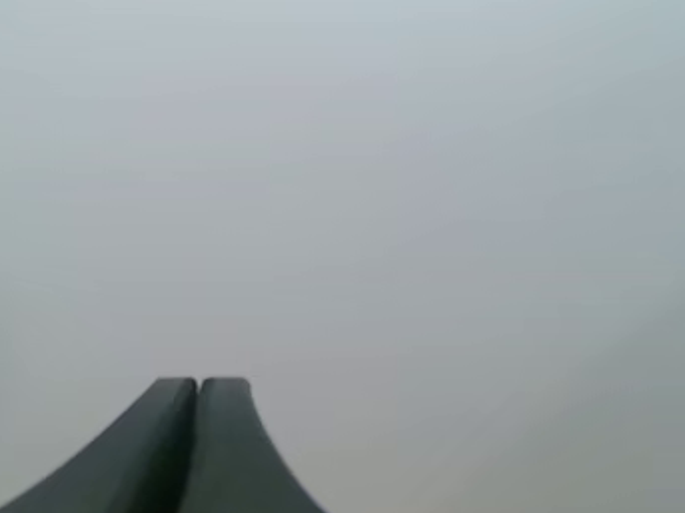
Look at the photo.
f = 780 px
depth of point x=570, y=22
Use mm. 471
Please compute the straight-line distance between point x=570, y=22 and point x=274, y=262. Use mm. 232
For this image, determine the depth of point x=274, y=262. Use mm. 500
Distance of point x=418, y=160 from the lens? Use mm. 488
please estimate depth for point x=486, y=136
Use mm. 488
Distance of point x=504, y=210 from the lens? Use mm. 504
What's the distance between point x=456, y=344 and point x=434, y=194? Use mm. 104
